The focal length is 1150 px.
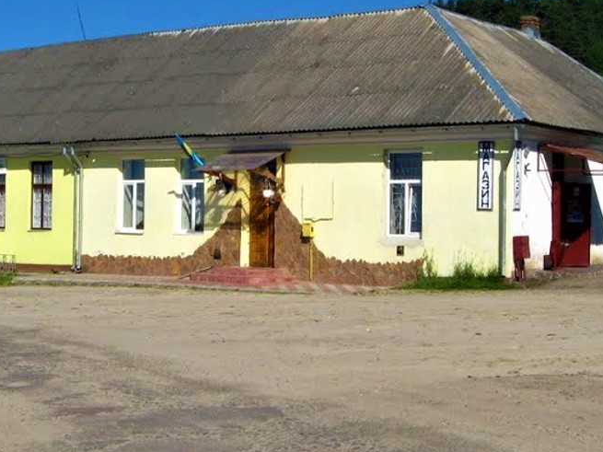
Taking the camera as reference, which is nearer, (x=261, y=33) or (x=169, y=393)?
(x=169, y=393)

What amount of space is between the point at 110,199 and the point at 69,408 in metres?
19.4

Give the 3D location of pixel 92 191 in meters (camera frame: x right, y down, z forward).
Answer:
(-5.40, -0.88, 29.64)

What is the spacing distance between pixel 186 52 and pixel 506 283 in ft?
44.2

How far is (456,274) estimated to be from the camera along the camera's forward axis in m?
23.5

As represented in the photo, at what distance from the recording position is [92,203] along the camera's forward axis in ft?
97.4

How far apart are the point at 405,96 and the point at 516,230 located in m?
4.01

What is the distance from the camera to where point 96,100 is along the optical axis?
31414 mm

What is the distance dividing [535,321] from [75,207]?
1686cm

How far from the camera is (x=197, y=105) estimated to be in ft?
94.4

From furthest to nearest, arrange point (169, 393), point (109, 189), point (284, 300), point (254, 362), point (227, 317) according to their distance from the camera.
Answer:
point (109, 189) > point (284, 300) > point (227, 317) > point (254, 362) > point (169, 393)

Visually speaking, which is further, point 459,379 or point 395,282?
point 395,282

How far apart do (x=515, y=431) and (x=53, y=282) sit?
19.8 m

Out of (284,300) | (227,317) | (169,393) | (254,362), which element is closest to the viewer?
(169,393)

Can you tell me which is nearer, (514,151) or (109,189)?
(514,151)

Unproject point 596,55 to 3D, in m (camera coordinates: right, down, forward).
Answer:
(18.29, -10.60, 72.04)

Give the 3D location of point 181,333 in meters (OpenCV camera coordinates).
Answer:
(-1.62, 1.45, 15.63)

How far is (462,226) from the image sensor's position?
2368 centimetres

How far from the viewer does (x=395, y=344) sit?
13.9 meters

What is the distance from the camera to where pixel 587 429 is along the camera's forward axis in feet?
29.0

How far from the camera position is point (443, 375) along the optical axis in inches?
453

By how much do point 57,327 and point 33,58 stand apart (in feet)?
71.0

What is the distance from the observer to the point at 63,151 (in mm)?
29793
